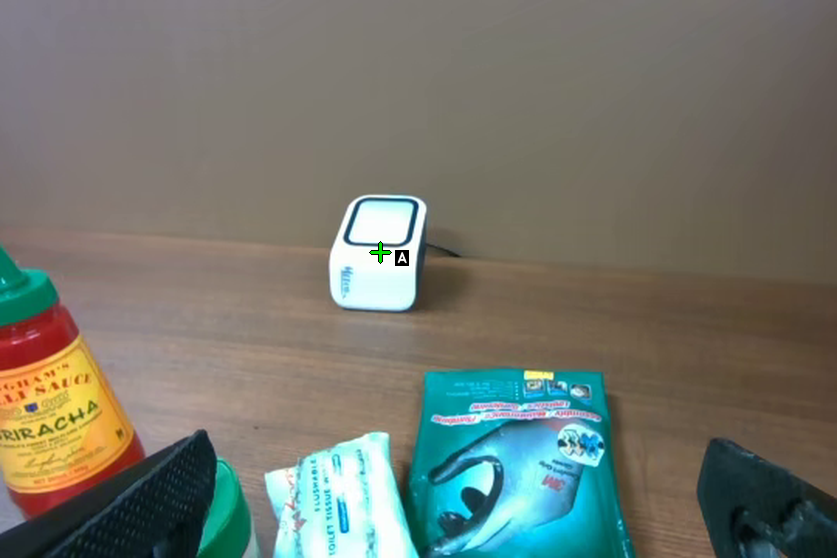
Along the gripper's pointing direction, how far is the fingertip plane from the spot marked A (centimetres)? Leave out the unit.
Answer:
39.9
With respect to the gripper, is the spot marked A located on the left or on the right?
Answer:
left
